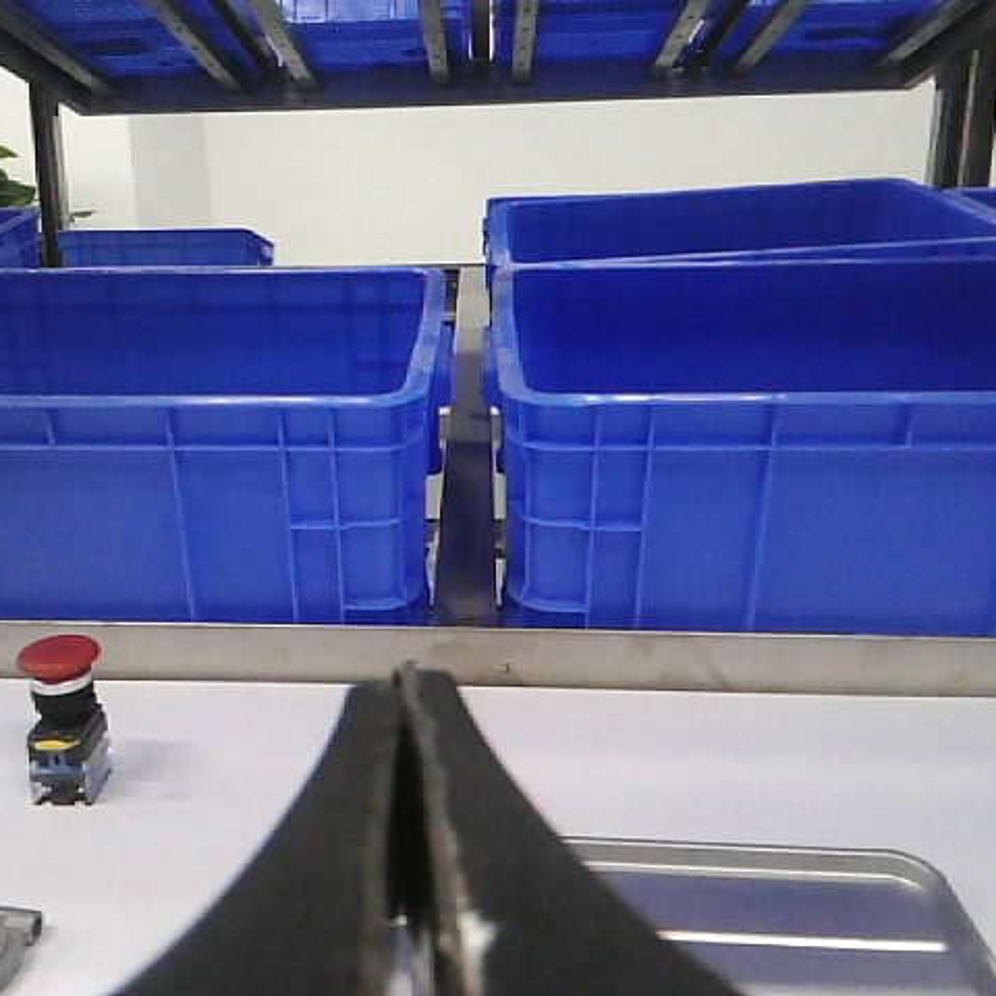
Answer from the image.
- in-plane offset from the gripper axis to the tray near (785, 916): right by 15.5 centimeters, down by 23.7 centimeters
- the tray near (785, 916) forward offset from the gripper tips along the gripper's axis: 22.5 centimeters
